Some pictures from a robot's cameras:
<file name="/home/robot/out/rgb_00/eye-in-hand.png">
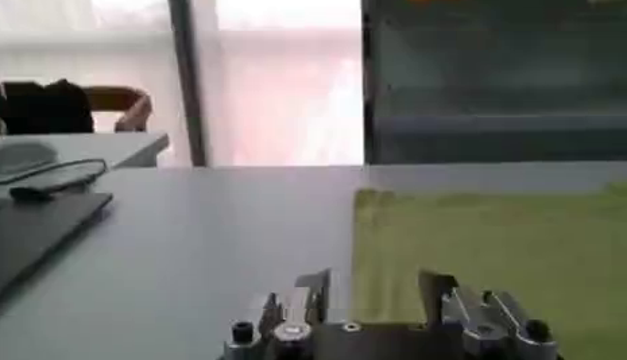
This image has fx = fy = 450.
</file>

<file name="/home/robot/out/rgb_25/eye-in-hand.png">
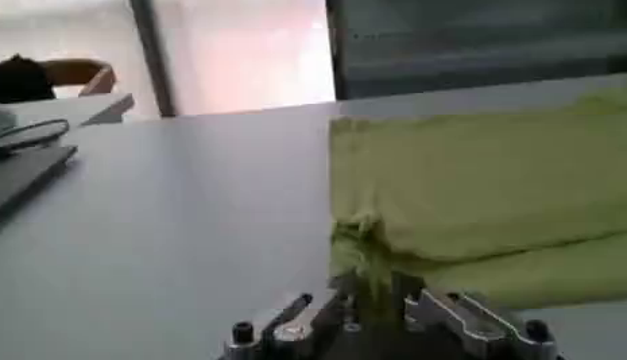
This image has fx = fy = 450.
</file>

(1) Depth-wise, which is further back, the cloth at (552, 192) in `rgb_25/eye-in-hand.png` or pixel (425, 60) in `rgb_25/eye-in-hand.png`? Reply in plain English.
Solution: Pixel (425, 60) in `rgb_25/eye-in-hand.png`, it's more distant.
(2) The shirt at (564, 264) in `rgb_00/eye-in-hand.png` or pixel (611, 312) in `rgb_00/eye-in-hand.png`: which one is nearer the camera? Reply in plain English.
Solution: It looks like pixel (611, 312) in `rgb_00/eye-in-hand.png` is nearer.
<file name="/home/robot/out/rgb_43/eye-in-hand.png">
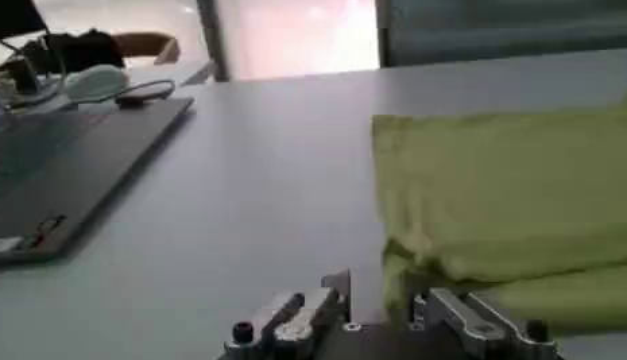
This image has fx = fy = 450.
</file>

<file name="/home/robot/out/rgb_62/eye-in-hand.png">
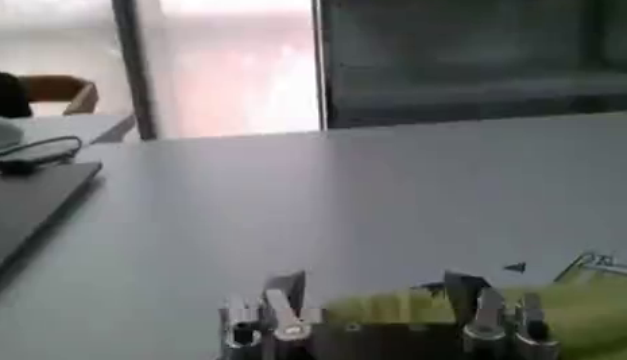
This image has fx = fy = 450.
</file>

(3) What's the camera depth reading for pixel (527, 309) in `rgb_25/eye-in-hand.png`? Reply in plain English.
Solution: 212 mm.
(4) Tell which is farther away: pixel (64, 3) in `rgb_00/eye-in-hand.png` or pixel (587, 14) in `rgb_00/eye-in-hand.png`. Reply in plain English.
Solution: Pixel (64, 3) in `rgb_00/eye-in-hand.png`, it's more distant.
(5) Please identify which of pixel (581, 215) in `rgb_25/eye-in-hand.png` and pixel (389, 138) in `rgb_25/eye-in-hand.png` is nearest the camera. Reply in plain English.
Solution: Pixel (581, 215) in `rgb_25/eye-in-hand.png` is the nearer one.
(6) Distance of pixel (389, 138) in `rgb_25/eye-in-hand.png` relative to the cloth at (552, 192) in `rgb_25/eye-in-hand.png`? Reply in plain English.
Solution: The distance is about 169 mm.
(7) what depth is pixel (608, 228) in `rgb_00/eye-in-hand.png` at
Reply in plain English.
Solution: Pixel (608, 228) in `rgb_00/eye-in-hand.png` sits about 379 mm away.
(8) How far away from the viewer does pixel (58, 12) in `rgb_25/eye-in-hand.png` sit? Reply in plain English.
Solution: 1706 mm from the camera.
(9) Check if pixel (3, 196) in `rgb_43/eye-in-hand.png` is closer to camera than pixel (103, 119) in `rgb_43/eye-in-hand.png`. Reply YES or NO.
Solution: YES.
